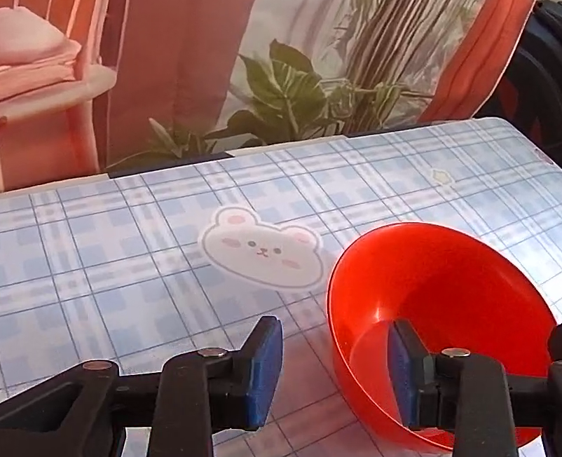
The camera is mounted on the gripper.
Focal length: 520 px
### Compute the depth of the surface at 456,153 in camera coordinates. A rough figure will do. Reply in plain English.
It's about 38 cm away.

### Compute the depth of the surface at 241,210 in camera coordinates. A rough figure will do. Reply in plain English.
It's about 28 cm away.

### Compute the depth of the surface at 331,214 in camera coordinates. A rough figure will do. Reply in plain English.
It's about 29 cm away.

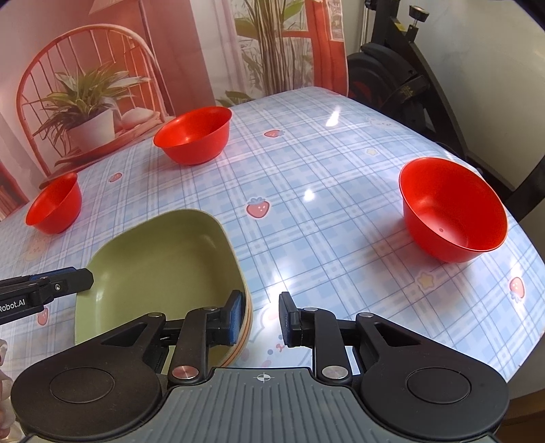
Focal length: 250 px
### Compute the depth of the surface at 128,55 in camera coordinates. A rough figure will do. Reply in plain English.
It's about 42 cm away.

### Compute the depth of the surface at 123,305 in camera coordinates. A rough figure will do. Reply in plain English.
It's about 19 cm away.

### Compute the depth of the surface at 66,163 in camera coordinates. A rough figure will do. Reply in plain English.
It's about 55 cm away.

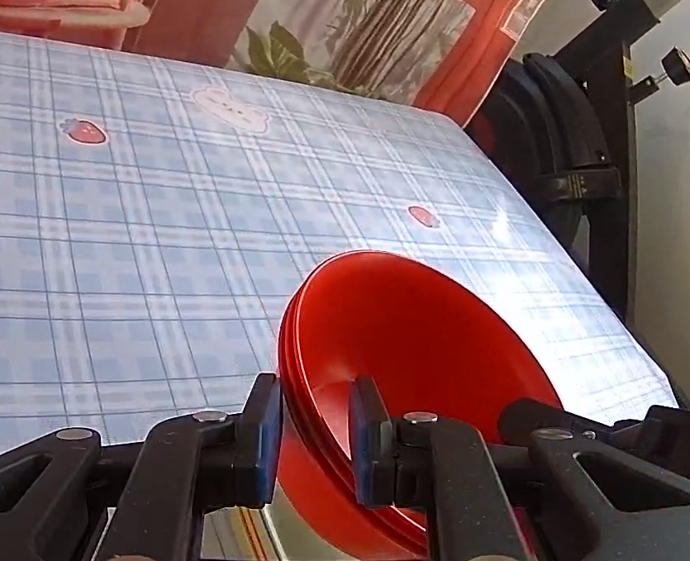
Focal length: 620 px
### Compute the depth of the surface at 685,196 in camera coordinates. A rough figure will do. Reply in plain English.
It's about 96 cm away.

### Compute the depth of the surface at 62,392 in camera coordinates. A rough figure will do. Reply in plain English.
It's about 23 cm away.

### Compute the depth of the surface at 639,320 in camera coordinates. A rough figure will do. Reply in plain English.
It's about 105 cm away.

